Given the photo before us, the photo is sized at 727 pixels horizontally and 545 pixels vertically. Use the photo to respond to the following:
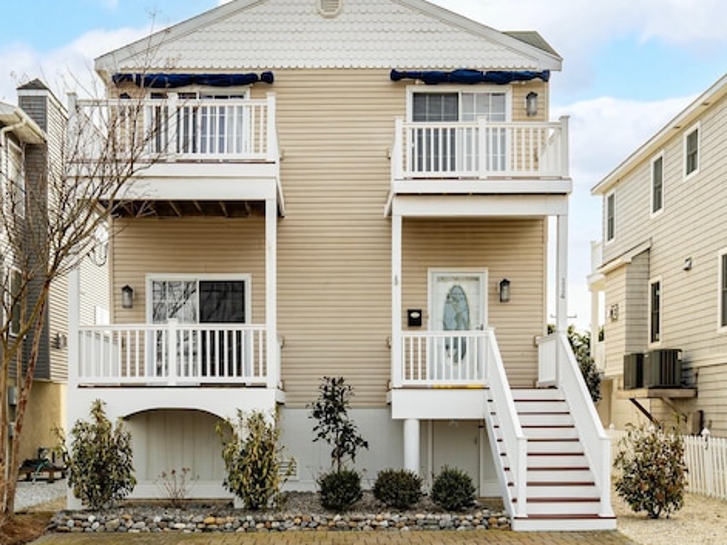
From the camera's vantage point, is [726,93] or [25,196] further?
[726,93]

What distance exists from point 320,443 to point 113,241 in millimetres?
4891

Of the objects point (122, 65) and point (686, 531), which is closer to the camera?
point (686, 531)

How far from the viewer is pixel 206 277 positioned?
51.9 feet

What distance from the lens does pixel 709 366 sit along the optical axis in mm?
19317

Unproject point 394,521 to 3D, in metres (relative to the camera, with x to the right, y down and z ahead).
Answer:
(0.41, 3.30, 12.36)

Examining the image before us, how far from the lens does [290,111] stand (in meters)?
16.0

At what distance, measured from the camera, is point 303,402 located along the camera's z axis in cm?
1563

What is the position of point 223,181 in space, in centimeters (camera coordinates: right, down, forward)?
(-212, -137, 1383)

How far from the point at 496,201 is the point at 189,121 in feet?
16.4

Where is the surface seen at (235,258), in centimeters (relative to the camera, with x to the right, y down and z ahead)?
(-222, -24, 1589)

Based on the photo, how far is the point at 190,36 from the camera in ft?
52.1

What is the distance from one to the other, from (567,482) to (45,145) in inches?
550

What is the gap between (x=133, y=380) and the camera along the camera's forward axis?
524 inches

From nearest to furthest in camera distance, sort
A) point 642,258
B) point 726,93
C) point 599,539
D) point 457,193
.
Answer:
point 599,539
point 457,193
point 726,93
point 642,258

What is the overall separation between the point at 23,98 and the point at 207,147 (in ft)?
29.2

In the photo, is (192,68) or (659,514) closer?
(659,514)

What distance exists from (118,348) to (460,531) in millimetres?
5874

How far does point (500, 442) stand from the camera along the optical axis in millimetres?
13333

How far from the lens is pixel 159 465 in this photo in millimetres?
14872

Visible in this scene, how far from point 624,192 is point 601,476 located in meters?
15.1

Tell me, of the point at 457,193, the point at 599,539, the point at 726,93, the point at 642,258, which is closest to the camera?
the point at 599,539

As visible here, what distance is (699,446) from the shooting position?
16388 mm
